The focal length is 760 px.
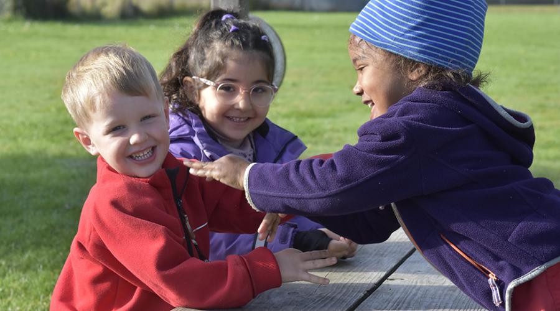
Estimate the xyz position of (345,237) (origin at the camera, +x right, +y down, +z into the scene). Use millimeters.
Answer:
(231, 293, 2719)

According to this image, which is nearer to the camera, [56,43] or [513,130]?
[513,130]

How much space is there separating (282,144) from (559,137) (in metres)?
6.50

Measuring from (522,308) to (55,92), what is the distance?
10672 millimetres

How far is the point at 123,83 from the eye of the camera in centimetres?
231

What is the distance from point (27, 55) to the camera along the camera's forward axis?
16359 millimetres

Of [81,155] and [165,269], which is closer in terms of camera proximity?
[165,269]

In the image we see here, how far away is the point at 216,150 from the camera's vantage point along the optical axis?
3068 mm

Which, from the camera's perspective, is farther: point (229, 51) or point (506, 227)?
point (229, 51)

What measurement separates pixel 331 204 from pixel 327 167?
0.35ft

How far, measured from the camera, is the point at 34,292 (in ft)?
14.4

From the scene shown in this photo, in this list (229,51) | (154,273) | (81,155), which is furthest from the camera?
(81,155)

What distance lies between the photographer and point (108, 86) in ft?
7.54

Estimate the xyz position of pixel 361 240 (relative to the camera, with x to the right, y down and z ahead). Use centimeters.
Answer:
(28, 29, 264)

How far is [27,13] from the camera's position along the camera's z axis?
25.2 meters

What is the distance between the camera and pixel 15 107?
10.5 m

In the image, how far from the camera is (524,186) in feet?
7.15

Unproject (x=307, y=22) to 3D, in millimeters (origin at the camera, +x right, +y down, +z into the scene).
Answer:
(1007, -4943, 28422)

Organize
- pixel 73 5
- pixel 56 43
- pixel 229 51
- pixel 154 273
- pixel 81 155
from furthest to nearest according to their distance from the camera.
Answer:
pixel 73 5, pixel 56 43, pixel 81 155, pixel 229 51, pixel 154 273

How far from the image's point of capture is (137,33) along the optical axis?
2122 centimetres

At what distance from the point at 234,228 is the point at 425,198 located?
77cm

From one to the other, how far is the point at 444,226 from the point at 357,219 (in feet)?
1.45

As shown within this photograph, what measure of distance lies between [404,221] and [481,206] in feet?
0.82
